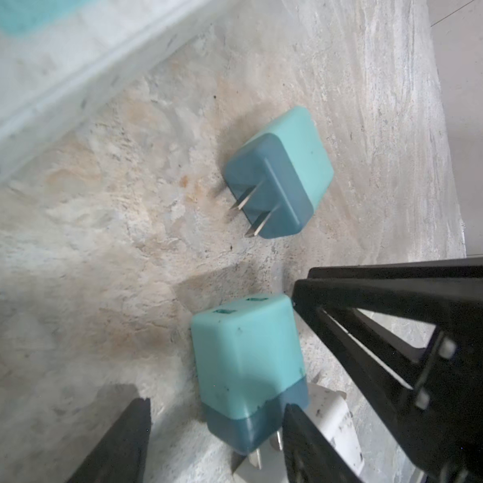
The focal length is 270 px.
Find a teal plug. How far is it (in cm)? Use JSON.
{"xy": [249, 363], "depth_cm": 9.5}
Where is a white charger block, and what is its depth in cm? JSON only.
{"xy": [327, 411], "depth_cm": 12.5}
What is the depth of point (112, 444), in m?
0.068
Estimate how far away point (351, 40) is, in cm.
21.7
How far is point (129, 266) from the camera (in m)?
0.095
